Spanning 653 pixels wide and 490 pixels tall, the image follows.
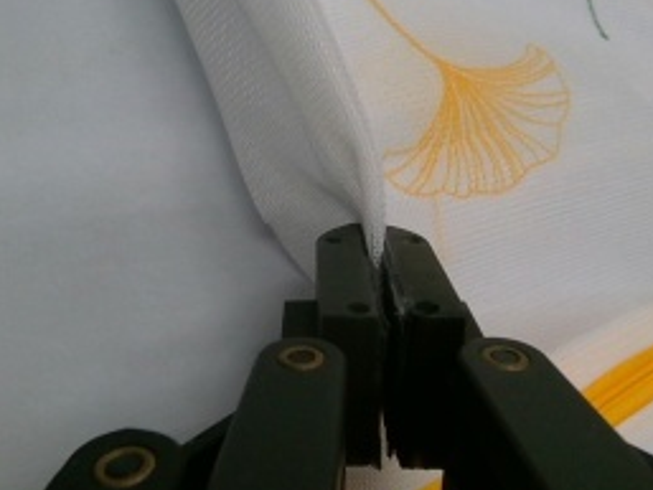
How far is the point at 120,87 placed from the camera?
0.13 meters

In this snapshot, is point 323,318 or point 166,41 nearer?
point 323,318

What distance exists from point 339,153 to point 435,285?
3.7cm

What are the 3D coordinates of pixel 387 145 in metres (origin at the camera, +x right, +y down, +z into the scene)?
(0.016, -0.027, 0.150)

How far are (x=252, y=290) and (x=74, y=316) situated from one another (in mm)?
38

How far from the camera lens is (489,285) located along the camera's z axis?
5.93 inches

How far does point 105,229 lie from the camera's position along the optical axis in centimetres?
12.0

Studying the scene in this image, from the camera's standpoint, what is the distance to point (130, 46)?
0.12 meters

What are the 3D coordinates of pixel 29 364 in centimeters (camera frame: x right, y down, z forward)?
(-6.1, 2.4, 11.0)

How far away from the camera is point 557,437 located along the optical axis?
57 mm

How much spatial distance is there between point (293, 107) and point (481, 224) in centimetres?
6.8

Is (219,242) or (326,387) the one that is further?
(219,242)

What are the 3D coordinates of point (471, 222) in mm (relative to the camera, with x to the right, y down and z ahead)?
(40, -6, 153)

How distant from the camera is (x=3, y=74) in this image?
0.12 meters

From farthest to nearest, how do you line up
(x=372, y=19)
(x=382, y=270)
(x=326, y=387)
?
(x=372, y=19), (x=382, y=270), (x=326, y=387)

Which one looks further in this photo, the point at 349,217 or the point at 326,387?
the point at 349,217

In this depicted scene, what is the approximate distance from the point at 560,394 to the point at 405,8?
0.13 meters

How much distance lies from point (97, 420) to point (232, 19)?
3.42 inches

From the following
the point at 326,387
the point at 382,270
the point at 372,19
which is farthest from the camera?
the point at 372,19

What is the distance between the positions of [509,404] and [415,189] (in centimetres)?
9.4

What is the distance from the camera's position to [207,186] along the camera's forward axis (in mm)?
117

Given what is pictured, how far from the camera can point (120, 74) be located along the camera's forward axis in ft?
0.42

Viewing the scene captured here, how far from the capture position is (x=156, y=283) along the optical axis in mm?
122
